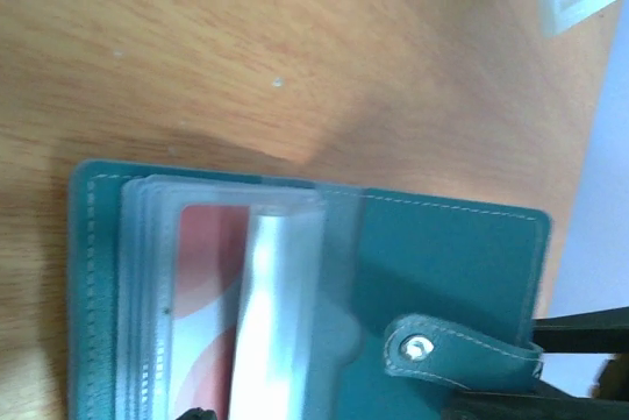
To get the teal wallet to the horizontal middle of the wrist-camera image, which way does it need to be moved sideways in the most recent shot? Left
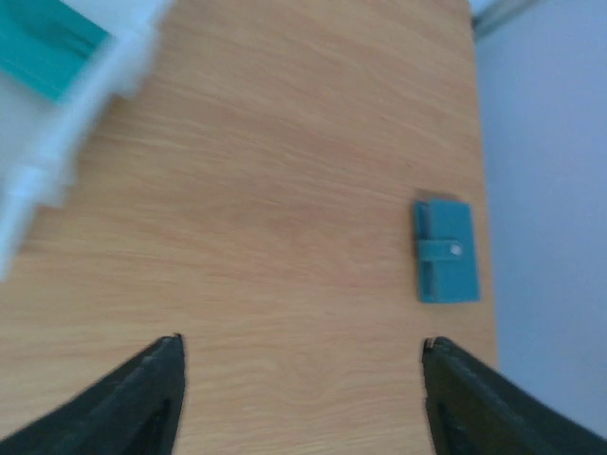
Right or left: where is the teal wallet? Right
